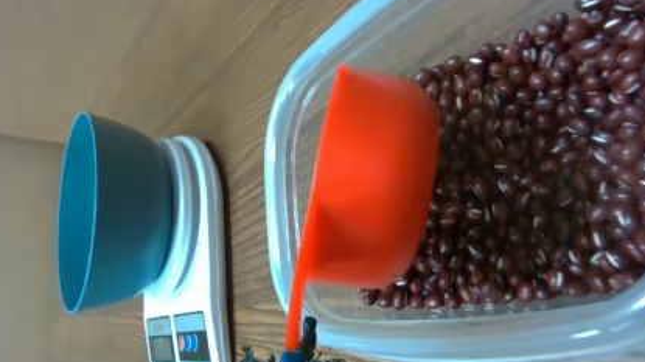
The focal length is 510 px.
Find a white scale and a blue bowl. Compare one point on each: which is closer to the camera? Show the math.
White scale: at (185, 306), depth ≈ 41.7 cm
Blue bowl: at (115, 194), depth ≈ 36.1 cm
Comparison: 36.1 < 41.7
Answer: blue bowl
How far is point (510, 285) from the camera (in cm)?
16.9
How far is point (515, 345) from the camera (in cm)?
12.1
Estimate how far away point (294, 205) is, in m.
0.212
